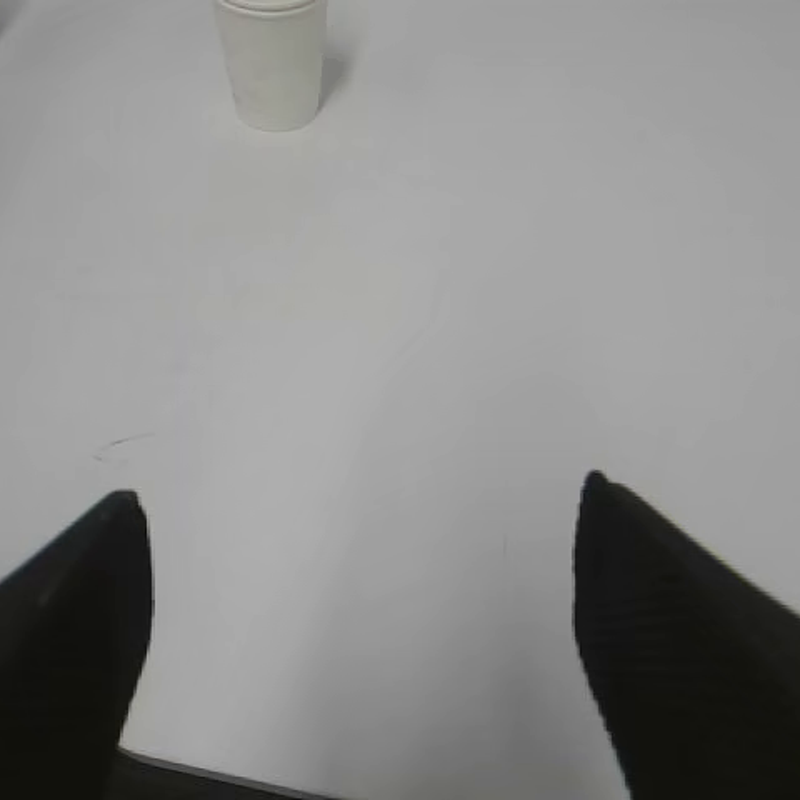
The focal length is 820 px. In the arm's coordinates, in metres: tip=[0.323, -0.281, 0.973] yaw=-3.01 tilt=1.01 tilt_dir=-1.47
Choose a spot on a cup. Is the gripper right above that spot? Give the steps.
Cup: pixel (270, 37)
Where the gripper would land: (331, 759)
Offset right in the picture: about -0.036 m
Offset up in the picture: about 0.340 m
Picture right, in the arm's axes = (cos(yaw), sin(yaw)) = (cos(-3.01), sin(-3.01)) = (-0.991, -0.131)
Picture up, in the arm's axes = (-sin(yaw), cos(yaw)) = (0.131, -0.991)
Move = offset right * picture right + offset up * picture up = -0.036 * (-0.991, -0.131) + 0.340 * (0.131, -0.991) = (0.080, -0.332) m
Target = tip + move = (0.323, -0.281) + (0.080, -0.332) = (0.403, -0.613) m
Distance to move = sqrt(0.080^2 + (-0.332)^2) = 0.342 m
Lined up (within 0.02 m)? 0.342 >= 0.02, so no
